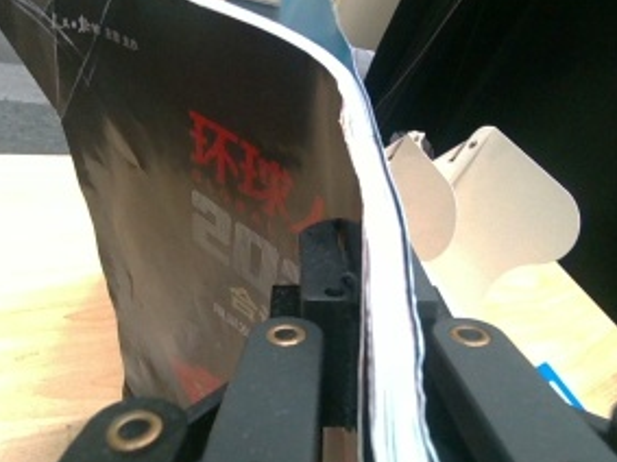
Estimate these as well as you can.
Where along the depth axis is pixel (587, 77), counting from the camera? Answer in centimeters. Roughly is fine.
135 centimeters.
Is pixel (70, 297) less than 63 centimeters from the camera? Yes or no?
Yes.
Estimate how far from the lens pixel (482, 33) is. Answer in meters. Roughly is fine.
1.57 meters.
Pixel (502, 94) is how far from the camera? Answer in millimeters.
1600 millimeters.
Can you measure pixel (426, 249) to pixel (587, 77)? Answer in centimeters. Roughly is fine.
125 centimeters.
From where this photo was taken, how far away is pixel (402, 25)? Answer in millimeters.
1587 millimeters.
